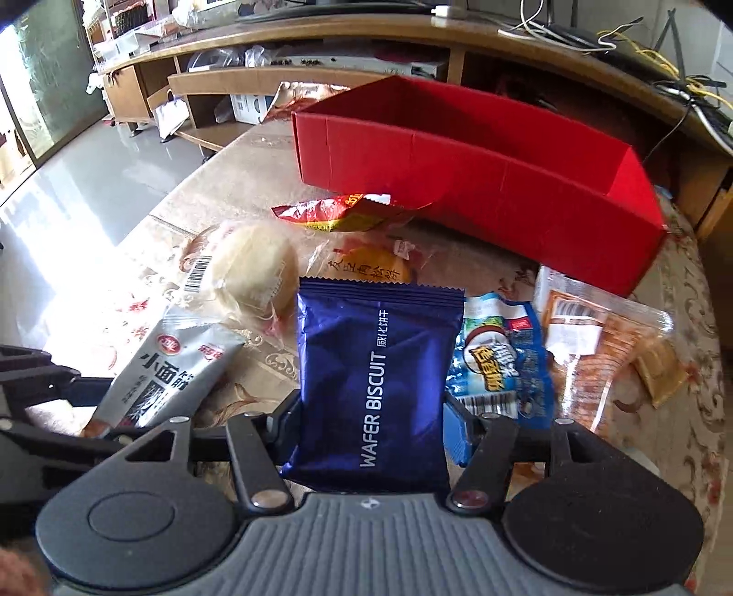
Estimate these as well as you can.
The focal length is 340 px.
Looking at this photo, what's the depth of pixel 362,54? No need to be exact. Around 16 in
which is deeper pixel 259,312 or pixel 367,243 Pixel 367,243
Are the camera and pixel 199,330 separated by more than 6.1 in? Yes or no? Yes
How far back from the lens is pixel 350,211? No need to be exact. Around 8 in
Is the camera more than 2 in away from pixel 317,407? Yes or no? Yes
